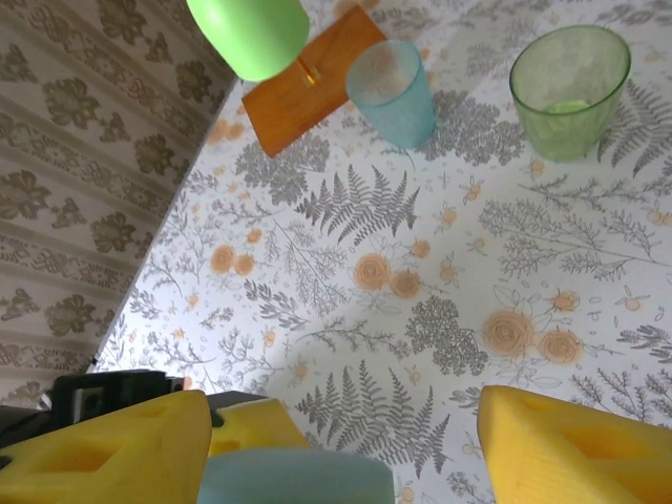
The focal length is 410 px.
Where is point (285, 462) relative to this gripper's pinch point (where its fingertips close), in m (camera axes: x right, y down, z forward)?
(-0.016, 0.023, 0.021)

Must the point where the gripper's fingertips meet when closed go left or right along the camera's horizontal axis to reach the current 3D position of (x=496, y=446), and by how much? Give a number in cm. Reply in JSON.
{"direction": "right", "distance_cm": 3.2}

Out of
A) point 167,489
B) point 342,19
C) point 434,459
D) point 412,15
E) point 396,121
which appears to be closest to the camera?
point 167,489

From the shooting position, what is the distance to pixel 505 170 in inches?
16.11

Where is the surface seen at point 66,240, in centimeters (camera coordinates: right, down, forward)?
(-40.0, -1.6, 59.6)

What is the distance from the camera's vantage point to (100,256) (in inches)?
25.26

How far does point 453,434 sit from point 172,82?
0.645 metres

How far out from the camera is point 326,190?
503mm

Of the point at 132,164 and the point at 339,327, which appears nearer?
the point at 339,327

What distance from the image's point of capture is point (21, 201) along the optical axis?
53.7cm

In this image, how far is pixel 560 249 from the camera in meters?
0.363

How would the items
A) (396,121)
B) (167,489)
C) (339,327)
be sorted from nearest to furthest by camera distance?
(167,489)
(396,121)
(339,327)

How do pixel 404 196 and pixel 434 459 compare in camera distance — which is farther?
pixel 404 196

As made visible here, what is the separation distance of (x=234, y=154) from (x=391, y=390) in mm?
402

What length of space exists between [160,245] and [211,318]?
169mm

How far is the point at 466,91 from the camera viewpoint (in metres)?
0.459

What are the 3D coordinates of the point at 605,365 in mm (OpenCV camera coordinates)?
(211, 91, 322)

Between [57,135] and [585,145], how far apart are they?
63.3 cm

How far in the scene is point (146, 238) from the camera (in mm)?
697

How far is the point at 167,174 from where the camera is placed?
0.697 m

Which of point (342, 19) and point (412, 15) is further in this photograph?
point (342, 19)

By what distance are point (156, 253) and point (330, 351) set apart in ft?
1.094

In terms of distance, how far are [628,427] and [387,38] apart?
56.4 cm

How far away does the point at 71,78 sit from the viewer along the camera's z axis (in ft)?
1.790

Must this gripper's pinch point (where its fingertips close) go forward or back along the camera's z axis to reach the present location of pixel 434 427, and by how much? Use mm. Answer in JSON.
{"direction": "forward", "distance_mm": 270}

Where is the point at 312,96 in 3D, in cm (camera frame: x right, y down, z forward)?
(-3.6, -20.8, 54.8)

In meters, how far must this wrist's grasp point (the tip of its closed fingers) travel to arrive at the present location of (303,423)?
0.358
